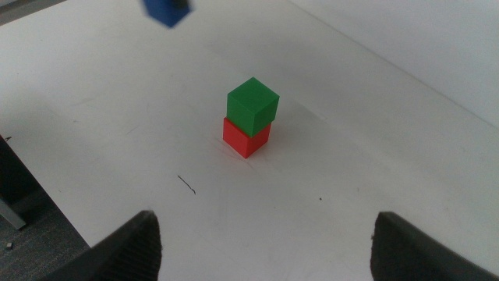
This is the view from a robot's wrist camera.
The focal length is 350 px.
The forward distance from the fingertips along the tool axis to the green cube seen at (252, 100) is 34.5 cm.
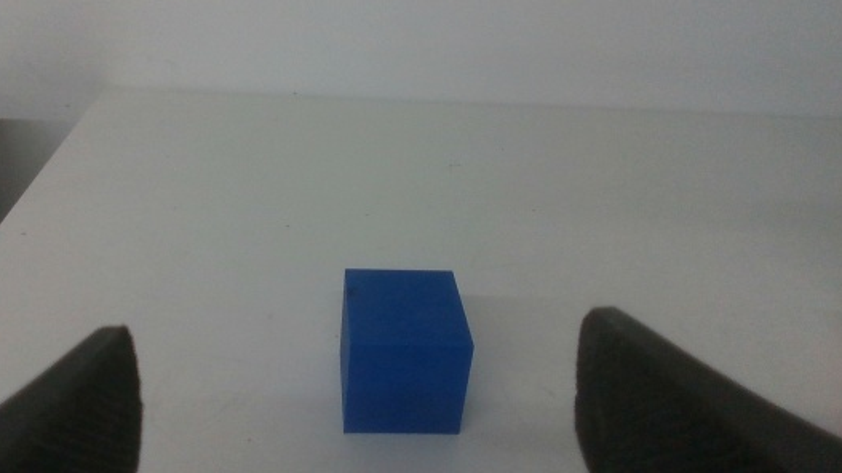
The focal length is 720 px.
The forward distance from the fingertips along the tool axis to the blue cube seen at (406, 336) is 14.7 cm.
